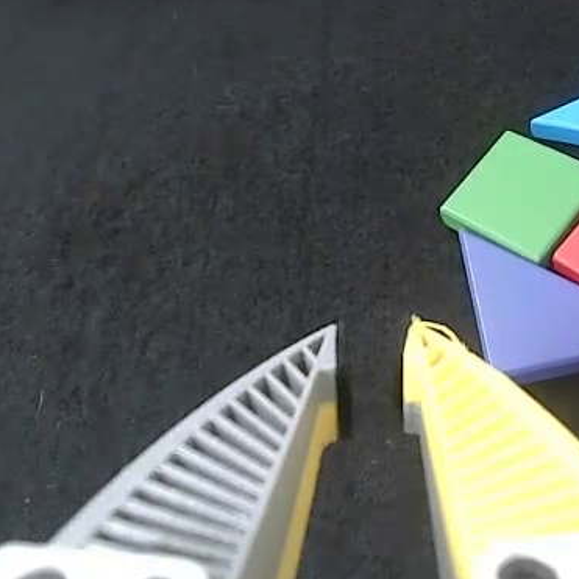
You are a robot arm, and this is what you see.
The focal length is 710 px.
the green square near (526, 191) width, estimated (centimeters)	3
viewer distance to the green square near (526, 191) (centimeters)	20
